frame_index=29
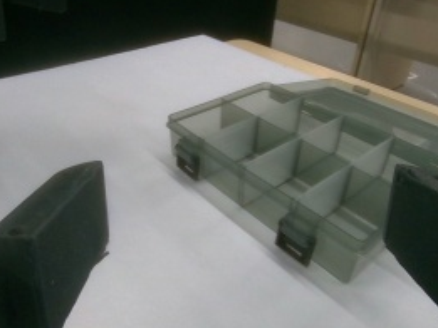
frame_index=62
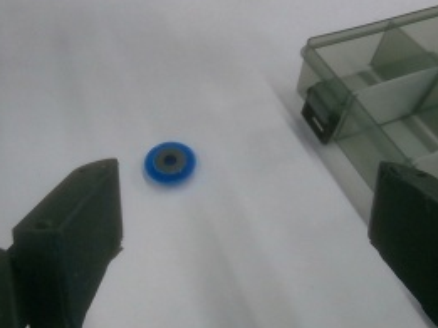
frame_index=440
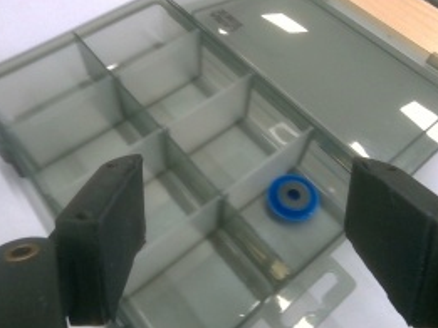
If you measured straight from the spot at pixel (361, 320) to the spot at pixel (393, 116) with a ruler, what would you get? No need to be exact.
Approximately 13 centimeters
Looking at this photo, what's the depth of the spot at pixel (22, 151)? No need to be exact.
Approximately 19 centimeters
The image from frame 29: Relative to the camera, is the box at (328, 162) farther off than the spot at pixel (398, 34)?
Nope
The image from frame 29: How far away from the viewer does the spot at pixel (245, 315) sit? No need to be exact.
Approximately 21 centimeters
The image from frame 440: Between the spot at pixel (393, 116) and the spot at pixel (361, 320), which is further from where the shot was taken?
The spot at pixel (393, 116)
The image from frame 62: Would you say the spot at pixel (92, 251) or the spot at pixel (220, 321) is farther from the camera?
The spot at pixel (220, 321)
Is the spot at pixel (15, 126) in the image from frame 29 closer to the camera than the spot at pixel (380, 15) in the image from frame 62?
Nope
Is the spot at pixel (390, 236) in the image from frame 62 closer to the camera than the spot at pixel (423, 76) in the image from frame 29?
Yep
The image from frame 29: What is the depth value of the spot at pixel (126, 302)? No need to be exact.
Approximately 22 centimeters
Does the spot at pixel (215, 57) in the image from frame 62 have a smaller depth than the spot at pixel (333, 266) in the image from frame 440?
Nope
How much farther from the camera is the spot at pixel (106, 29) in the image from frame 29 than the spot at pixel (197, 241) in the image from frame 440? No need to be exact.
63 centimeters
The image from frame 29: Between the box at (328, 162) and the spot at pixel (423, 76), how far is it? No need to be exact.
Approximately 212 centimeters
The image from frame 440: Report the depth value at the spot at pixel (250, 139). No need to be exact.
Approximately 24 centimeters
